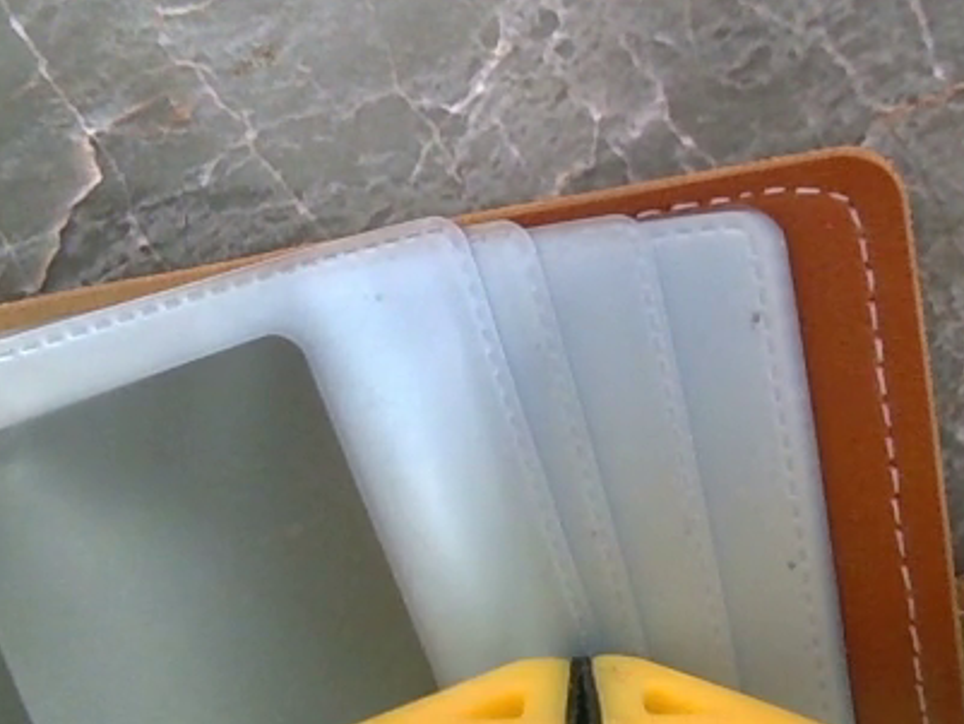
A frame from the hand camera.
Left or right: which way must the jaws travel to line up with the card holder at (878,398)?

It's right for the card holder at (878,398).

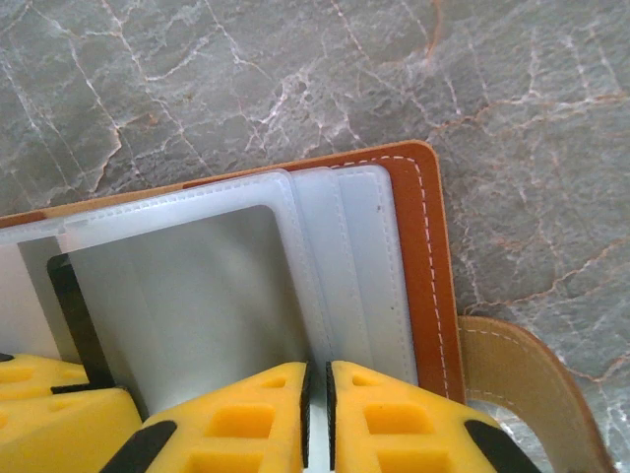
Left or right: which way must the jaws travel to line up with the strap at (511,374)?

It's right for the strap at (511,374).

